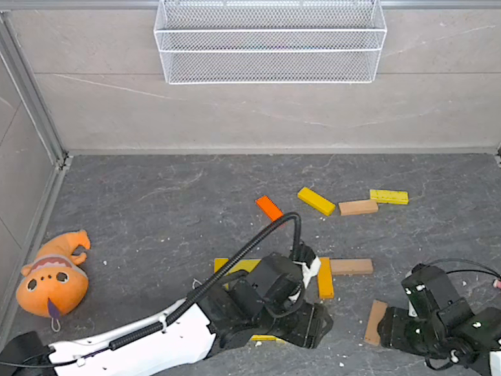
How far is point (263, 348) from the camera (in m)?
0.90
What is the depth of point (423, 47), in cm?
103.6
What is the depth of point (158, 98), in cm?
114.3
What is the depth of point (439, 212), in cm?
111.5
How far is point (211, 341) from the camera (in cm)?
55.7
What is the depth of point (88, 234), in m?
1.06
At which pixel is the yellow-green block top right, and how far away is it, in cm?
(379, 195), 112.8 cm
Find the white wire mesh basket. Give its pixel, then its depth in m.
(319, 49), 0.952 m
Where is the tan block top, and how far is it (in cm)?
(350, 208), 111.3 cm
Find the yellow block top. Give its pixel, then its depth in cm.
(317, 202), 112.0 cm
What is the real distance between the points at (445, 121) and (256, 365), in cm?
76.2
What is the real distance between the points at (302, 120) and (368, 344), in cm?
56.7
